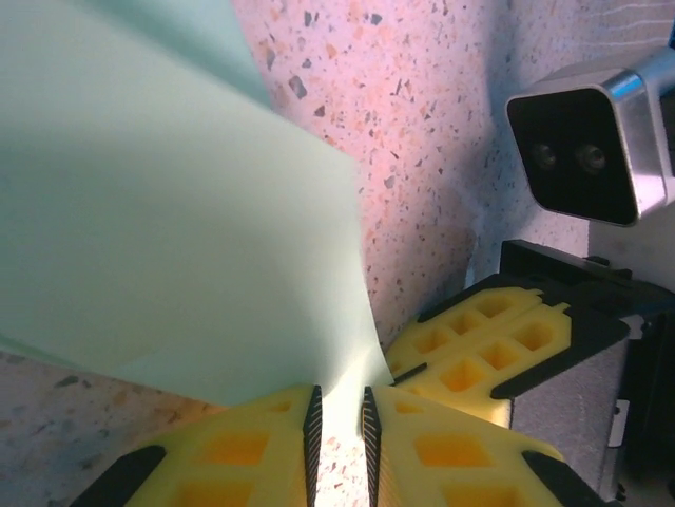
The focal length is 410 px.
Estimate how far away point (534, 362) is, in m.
0.103
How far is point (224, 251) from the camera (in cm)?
7.3
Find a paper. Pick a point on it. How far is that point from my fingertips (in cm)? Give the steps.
Where the fingertips would meet: at (343, 403), depth ≈ 9.3 cm
Paper: at (181, 237), depth ≈ 6.7 cm
Ahead = object depth - fingertip depth = 6.7 - 9.3 = -2.6 cm
Right of the fingertips ≈ -2.7 cm
Down from the fingertips ≈ -3.7 cm
Total distance = √(ahead² + right² + down²) = √((-2.6)² + (-2.7)² + (-3.7)²) = 5.3 cm
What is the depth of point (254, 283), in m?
0.079
